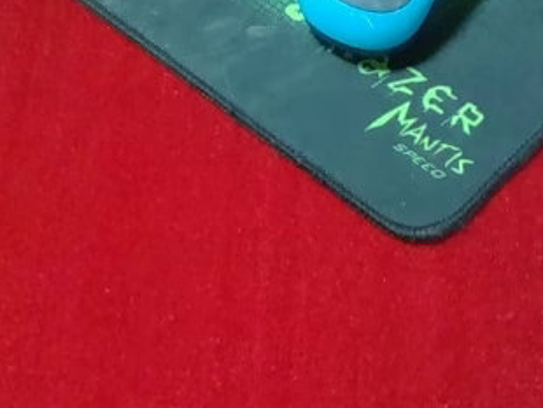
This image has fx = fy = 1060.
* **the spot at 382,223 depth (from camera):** 40.4 cm.
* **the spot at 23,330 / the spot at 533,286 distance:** 18.5 cm.
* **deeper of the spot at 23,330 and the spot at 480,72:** The spot at 480,72.
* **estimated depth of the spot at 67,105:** 43.8 cm.
